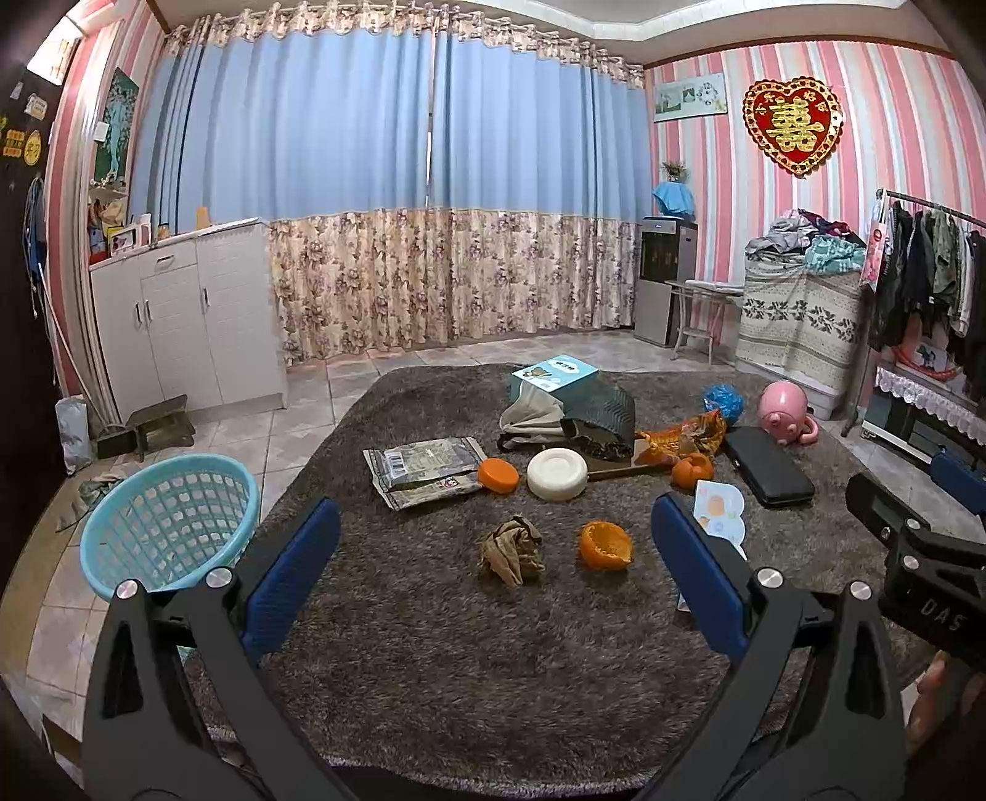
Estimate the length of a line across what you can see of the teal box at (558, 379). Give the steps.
Physical size ≈ 11.6 cm
Endpoints: (511, 378), (595, 380)
Size in pixels = √((595 − 511)² + (380 − 378)²) = 84 px
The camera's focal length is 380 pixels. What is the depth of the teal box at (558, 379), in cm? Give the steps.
Distance from the camera = focal length × physical size ÷ size in pixels = 380 × 11.6 ÷ 84 = 52.5 cm
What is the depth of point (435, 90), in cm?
189.5
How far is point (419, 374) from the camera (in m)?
0.616
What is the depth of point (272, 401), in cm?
165.8
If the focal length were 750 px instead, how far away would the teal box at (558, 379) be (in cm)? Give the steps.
Distance from the camera = focal length × physical size ÷ size in pixels = 750 × 11.6 ÷ 84 = 103.6 cm
